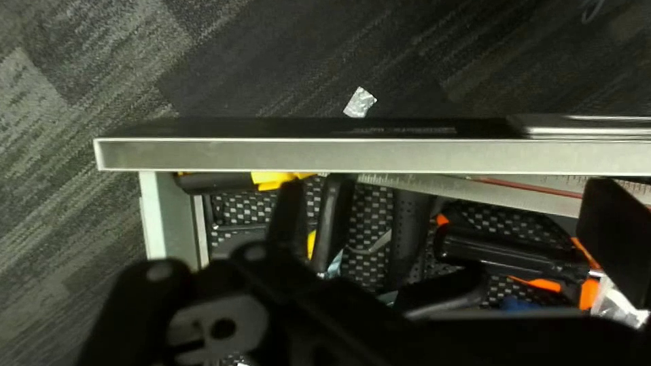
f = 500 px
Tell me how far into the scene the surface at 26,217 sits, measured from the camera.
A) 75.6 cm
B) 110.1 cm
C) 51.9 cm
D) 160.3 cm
D) 160.3 cm
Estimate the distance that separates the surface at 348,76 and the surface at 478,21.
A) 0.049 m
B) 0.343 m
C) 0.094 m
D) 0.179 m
B) 0.343 m
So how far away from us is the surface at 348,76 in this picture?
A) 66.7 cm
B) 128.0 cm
B) 128.0 cm
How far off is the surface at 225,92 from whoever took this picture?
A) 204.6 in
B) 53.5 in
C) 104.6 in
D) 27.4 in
B) 53.5 in
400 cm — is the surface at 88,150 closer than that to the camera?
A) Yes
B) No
A) Yes
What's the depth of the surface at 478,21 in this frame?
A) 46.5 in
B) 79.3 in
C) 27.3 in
A) 46.5 in
